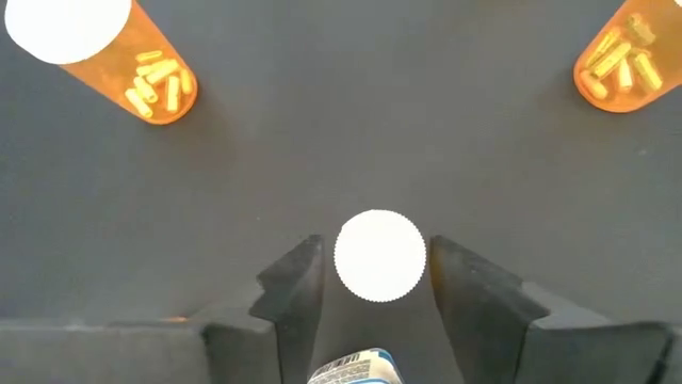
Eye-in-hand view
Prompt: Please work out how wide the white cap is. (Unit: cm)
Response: 2.7 cm

